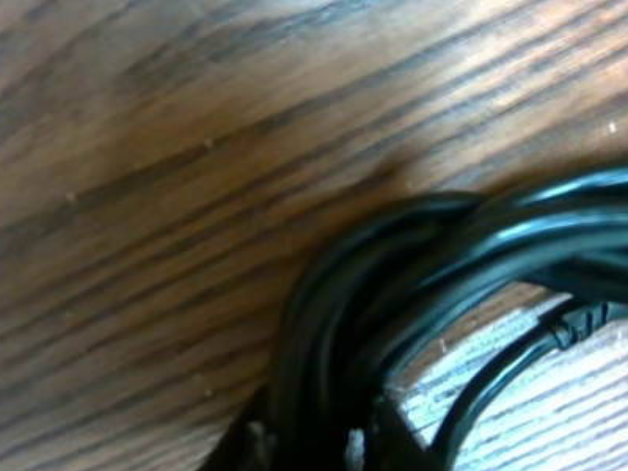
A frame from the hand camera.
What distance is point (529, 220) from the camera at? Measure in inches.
about 3.3 inches
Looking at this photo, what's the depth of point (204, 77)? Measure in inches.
about 3.1 inches
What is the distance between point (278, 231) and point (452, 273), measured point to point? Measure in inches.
about 1.2 inches
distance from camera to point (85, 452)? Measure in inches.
about 3.9 inches
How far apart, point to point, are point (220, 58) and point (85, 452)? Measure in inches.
about 3.0 inches
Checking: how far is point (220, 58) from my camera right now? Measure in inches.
about 3.1 inches
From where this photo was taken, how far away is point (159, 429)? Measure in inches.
about 3.8 inches
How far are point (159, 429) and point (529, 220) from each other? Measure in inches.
about 3.1 inches
